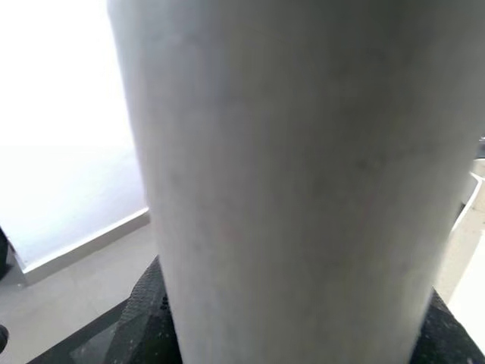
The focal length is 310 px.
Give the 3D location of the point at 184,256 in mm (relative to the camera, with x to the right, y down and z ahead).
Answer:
(-12, 16, 62)

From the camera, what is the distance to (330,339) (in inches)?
2.48

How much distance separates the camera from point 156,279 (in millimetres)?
73

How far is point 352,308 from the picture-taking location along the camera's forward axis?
61 millimetres

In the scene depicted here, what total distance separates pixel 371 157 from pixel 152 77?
3.9cm

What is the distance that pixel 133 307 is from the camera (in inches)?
2.65

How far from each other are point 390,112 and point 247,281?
1.52 inches

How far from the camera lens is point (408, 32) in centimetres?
4.4

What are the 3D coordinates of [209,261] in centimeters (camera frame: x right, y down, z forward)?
(-0.7, 1.6, 5.9)

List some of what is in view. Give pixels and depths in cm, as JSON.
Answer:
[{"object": "leg", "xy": [287, 182], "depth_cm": 5.0}]

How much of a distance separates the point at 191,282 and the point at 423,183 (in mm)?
48

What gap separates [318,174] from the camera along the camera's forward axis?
0.049 meters

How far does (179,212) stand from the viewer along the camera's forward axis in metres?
0.059

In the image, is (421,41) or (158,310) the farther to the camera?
(158,310)

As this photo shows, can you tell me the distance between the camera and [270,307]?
6.0cm

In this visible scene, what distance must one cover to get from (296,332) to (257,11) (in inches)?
2.31
